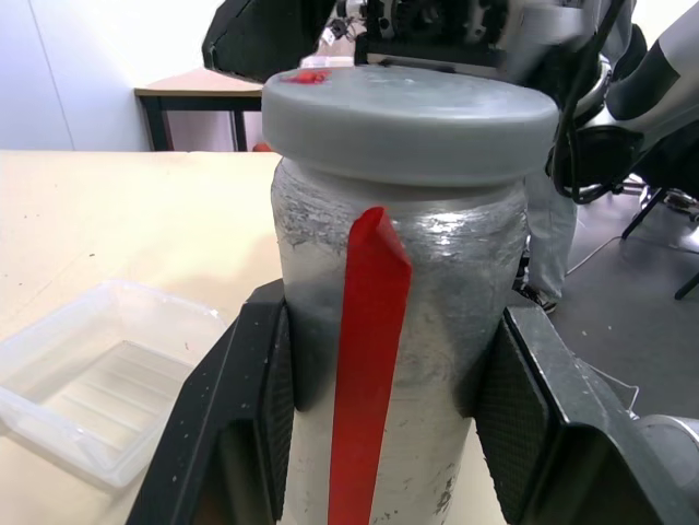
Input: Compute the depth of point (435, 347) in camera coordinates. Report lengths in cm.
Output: 6.9 cm
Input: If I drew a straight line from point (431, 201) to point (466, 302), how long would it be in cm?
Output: 1.7 cm
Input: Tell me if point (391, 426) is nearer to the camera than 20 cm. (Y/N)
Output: Y
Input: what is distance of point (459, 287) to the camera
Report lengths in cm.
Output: 6.5 cm
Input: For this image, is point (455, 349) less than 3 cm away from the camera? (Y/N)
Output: N
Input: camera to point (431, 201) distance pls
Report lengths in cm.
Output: 6.2 cm
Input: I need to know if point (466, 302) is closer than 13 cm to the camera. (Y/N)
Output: Y
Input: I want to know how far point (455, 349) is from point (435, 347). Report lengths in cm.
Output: 0.4 cm
